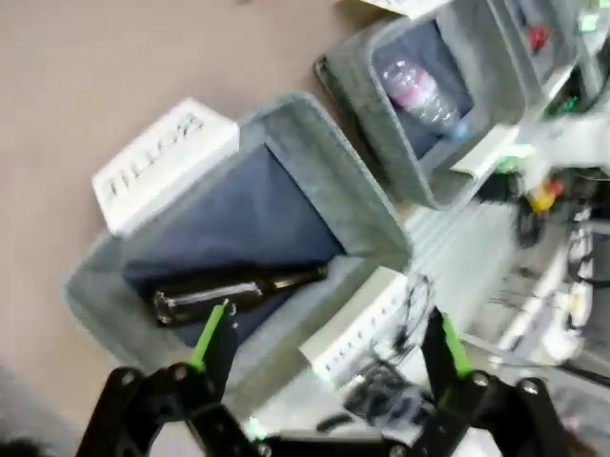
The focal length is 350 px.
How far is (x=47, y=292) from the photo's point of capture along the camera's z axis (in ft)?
0.951

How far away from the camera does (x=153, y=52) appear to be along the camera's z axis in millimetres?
303

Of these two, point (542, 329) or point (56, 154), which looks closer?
point (56, 154)

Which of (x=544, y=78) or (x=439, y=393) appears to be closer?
(x=439, y=393)

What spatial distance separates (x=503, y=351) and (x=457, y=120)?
1.980ft

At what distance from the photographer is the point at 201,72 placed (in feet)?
1.082

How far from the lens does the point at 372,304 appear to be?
0.337m

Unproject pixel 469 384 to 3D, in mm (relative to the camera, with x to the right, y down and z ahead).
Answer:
(50, 46, 90)

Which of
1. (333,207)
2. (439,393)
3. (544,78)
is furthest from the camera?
(544,78)

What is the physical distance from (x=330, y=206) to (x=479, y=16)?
379 mm

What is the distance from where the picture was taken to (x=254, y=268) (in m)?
0.356

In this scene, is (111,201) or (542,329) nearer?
(111,201)

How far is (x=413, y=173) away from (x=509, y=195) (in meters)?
0.497

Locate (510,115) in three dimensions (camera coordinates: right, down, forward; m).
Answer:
(0.328, -0.189, 0.463)

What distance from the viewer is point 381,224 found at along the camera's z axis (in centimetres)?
35.9

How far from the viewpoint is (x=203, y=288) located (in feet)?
1.064

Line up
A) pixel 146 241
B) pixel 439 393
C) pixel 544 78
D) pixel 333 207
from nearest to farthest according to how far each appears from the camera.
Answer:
pixel 439 393 < pixel 146 241 < pixel 333 207 < pixel 544 78

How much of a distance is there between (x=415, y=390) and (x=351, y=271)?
0.501 meters

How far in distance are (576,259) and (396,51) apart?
1.004m

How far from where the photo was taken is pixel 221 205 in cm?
36.1

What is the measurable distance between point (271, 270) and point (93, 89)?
270 mm

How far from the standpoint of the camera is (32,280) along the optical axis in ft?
0.921

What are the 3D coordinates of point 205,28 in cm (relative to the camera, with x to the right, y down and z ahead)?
(-10.9, -22.5, 32.1)
